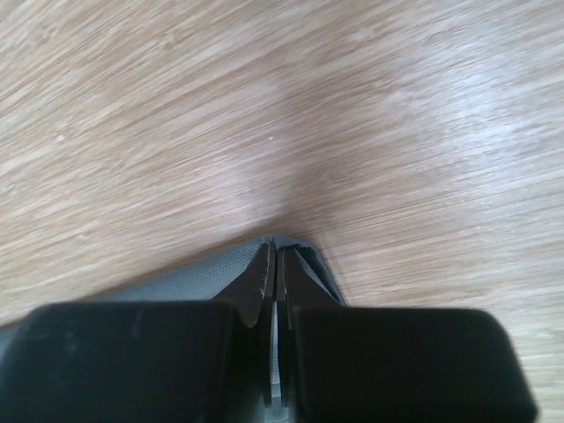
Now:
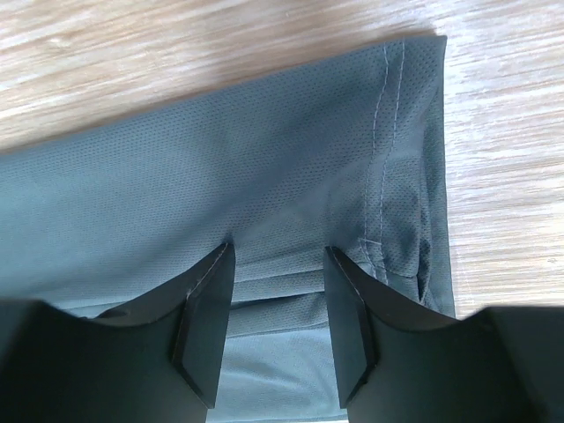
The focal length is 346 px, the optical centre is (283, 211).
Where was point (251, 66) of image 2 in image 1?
[199, 243]
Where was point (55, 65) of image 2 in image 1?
[82, 249]
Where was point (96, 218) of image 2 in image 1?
hidden
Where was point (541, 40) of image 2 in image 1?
[392, 214]
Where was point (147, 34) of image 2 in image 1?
[131, 230]
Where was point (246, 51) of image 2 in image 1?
[193, 235]
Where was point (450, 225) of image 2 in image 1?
hidden
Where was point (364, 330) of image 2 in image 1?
on the gripper
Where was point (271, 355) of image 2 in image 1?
out of view
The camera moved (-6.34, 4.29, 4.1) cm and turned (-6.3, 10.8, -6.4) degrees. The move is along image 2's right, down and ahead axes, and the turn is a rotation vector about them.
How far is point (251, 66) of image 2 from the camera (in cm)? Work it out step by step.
Same point in image 1: (199, 243)
Lens distortion: small
Without the rotation = (199, 243) rotated by (6.3, -10.8, 6.4) degrees = (125, 192)
Disparity in x = 125 − 251 = -126 px
Pixels from centre = 125 − 283 = -158 px
Depth = (focal length × move right − pixels from centre × move ahead) ÷ disparity = (346 × (-6.34) − (-158) × 4.1) ÷ (-126) = (-2193.64 − (-647.8)) ÷ (-126) = -1545.84 ÷ (-126) = 12.3 cm
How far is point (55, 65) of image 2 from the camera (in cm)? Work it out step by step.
Same point in image 1: (82, 249)
Lens distortion: small
Without the rotation = (82, 249) rotated by (6.3, -10.8, 6.4) degrees = (-18, 184)
Disparity in y = 184 − 65 = 119 px
Pixels from centre = 184 − 211 = -27 px
Depth = (focal length × move down − pixels from centre × move ahead) ÷ disparity = (346 × 4.29 − (-27) × 4.1) ÷ 119 = (1484.34 − (-110.7)) ÷ 119 = 1595.04 ÷ 119 = 13.4 cm
